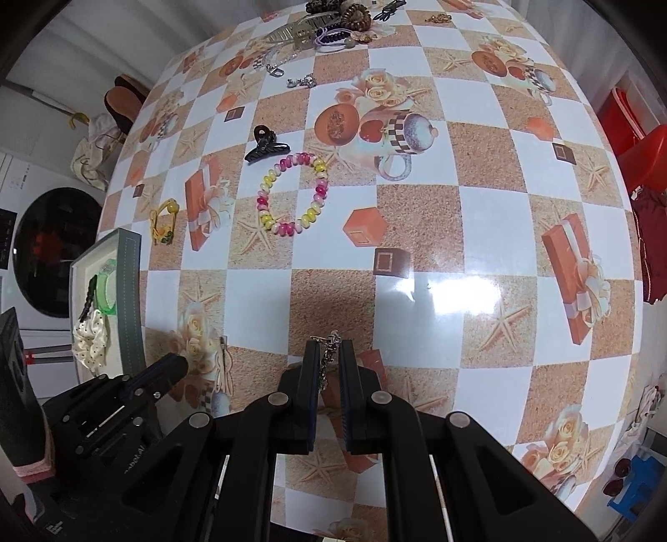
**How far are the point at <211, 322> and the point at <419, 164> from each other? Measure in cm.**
22.2 cm

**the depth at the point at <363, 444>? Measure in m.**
0.064 m

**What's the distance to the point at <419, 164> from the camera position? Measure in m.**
0.176 m

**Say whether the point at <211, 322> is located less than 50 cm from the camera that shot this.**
Yes

